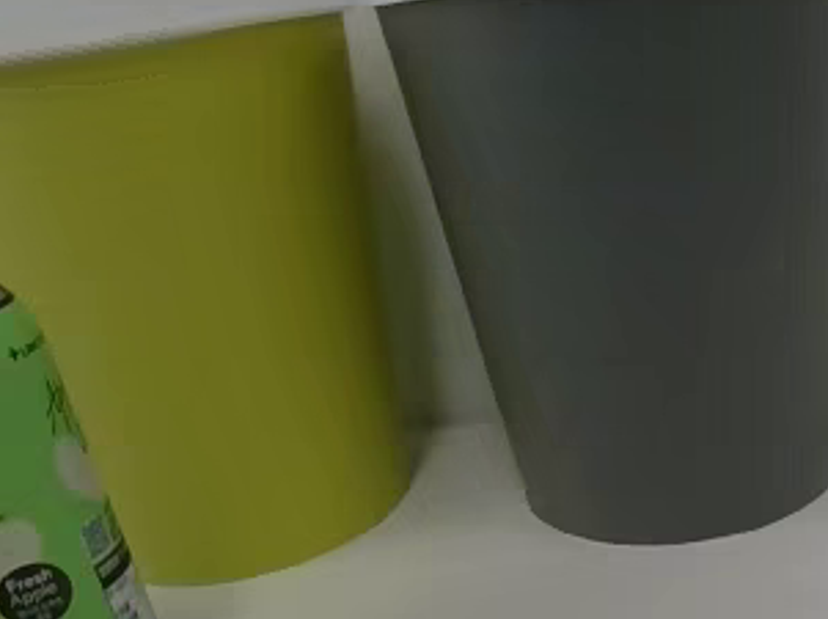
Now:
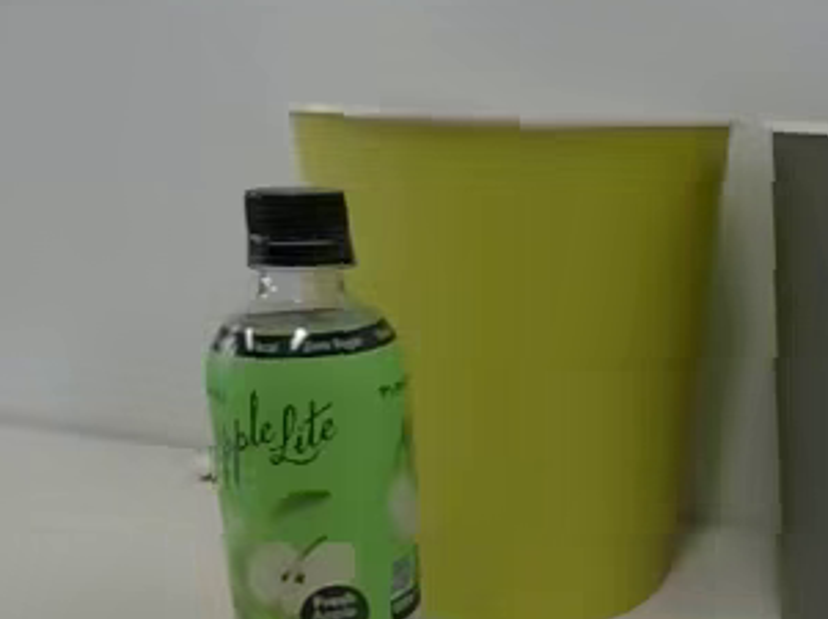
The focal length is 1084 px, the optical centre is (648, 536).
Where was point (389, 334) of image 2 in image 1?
[5, 295]
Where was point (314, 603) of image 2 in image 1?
[8, 588]
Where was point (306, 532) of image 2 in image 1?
out of view
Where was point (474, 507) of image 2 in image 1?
[181, 457]
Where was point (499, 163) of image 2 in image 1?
[89, 92]
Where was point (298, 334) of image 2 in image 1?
out of view
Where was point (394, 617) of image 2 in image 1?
[104, 582]
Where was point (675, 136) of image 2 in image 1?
[275, 28]
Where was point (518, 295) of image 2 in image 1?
[156, 228]
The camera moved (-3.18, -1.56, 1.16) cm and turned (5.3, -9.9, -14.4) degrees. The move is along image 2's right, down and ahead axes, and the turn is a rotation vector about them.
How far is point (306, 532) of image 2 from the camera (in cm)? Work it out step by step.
In image 1: out of view, so can't triangulate
Depth ≈ 33.1 cm
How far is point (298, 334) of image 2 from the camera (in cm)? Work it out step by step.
In image 1: out of view, so can't triangulate
Depth ≈ 31.7 cm
